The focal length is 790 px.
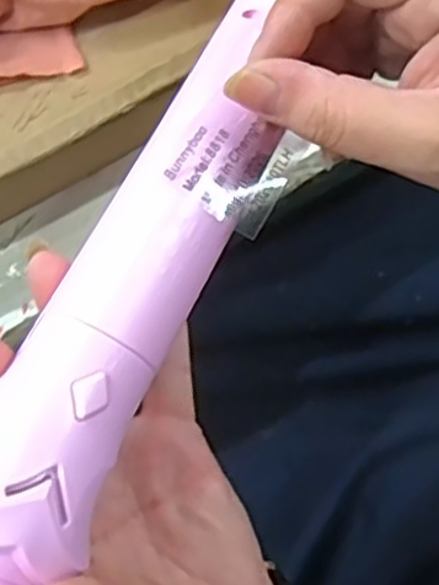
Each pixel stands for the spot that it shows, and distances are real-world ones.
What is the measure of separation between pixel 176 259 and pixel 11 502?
77 millimetres

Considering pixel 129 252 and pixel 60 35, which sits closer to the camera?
pixel 129 252

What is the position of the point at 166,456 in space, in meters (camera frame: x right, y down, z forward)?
(-0.017, 0.053, 0.259)

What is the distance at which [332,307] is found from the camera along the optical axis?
0.49 meters

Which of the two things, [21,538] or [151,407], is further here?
[151,407]

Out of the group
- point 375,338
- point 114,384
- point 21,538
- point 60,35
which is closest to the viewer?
point 21,538

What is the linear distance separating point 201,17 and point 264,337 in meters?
0.20

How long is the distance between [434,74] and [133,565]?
173mm

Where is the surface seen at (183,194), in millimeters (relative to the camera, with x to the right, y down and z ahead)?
(-10, -29, 227)

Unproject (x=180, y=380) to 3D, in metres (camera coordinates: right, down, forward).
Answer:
(-0.013, 0.029, 0.261)

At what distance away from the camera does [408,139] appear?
0.699 feet

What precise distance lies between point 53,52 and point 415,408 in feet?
0.90

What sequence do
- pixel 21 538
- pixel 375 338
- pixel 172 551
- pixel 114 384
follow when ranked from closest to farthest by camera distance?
pixel 21 538 < pixel 114 384 < pixel 172 551 < pixel 375 338

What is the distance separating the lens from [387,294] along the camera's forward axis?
1.604ft

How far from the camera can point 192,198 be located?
22.7 cm

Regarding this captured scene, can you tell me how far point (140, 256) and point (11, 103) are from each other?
8.40 inches

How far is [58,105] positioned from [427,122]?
0.23 meters

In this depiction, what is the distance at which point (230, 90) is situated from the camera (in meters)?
0.22

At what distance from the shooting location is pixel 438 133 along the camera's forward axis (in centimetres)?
21.2

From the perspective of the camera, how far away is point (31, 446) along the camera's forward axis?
0.646ft

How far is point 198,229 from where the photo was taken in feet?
0.75

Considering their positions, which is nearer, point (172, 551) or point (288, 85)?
point (288, 85)

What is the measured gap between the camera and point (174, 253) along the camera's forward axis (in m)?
0.22
